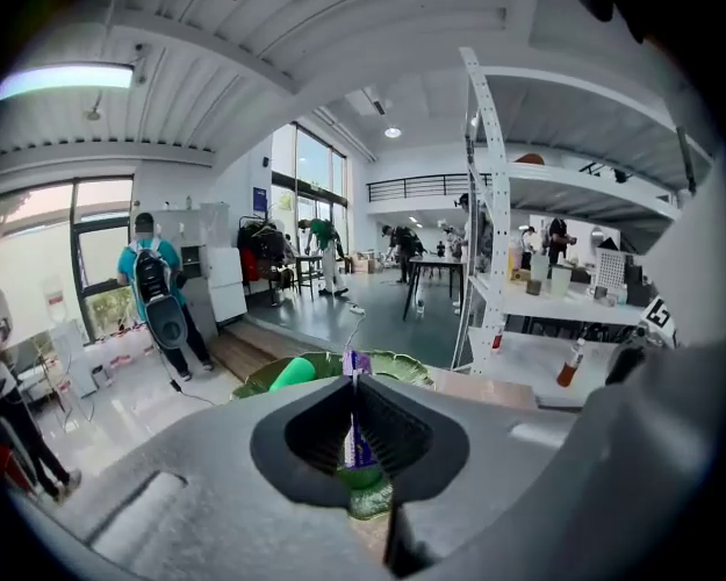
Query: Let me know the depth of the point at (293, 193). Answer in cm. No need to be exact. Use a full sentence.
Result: In this image, the depth of the point at (293, 193) is roughly 392 centimeters.
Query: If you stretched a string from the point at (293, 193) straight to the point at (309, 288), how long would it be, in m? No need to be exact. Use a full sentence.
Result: In the real scene, the point at (293, 193) and the point at (309, 288) are separated by 2.49 meters, point to point.
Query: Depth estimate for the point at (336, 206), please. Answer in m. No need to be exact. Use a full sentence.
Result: The point at (336, 206) sits 5.62 meters from the camera.
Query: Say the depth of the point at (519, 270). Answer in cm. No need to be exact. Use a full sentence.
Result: The estimated depth of the point at (519, 270) from the camera is 67 centimeters.
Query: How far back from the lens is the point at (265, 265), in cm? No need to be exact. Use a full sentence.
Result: From the viewpoint of this photo, the point at (265, 265) is 250 centimeters away.
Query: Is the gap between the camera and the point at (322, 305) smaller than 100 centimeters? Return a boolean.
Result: False
